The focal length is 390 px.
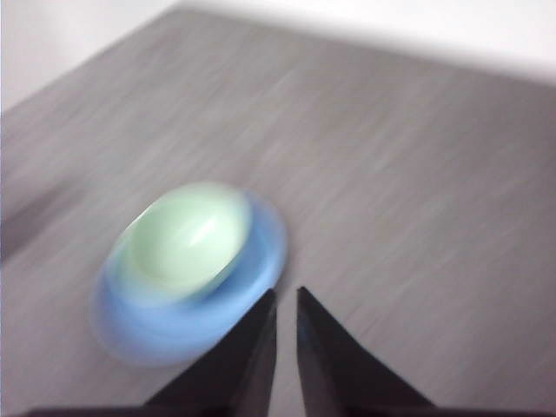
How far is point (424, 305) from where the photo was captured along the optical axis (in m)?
0.41

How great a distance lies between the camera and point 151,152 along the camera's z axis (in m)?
0.62

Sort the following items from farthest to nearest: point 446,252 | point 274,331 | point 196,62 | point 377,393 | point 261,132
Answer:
point 196,62, point 261,132, point 446,252, point 274,331, point 377,393

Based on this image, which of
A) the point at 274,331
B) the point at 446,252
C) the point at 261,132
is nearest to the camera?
the point at 274,331

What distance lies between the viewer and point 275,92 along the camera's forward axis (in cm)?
69.9

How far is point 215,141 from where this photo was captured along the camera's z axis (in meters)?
0.63

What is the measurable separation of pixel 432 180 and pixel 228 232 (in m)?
0.28

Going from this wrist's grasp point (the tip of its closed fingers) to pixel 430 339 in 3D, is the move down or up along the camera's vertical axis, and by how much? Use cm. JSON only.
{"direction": "down", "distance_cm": 10.2}

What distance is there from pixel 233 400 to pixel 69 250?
51.3cm

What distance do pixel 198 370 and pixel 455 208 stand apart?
480 millimetres

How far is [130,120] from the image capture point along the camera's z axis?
681mm

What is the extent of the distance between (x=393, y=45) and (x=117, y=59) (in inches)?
22.16

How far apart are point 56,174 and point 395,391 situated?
65.6 centimetres

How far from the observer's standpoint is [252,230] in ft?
1.60

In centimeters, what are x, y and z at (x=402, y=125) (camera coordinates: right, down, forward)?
(18.3, -12.7, 61.1)

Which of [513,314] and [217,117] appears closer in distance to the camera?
[513,314]

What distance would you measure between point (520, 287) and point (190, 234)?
37.7 centimetres

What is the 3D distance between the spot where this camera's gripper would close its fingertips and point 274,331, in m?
0.02

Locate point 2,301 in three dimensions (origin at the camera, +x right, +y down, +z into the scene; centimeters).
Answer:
(-33.4, 11.2, 46.3)

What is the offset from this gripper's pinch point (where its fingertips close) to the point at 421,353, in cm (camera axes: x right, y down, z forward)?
(13.2, 11.3, 26.0)

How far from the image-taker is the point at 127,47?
85.3cm

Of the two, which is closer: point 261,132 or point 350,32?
point 261,132

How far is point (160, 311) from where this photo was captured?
16.96 inches

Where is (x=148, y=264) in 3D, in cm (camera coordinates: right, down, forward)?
(-15.7, 6.6, 45.1)

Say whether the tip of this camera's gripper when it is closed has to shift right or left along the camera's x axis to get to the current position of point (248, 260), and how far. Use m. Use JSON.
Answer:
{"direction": "left", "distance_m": 0.045}

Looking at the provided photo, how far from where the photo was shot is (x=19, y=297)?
0.47 meters

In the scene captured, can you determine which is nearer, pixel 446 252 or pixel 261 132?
pixel 446 252
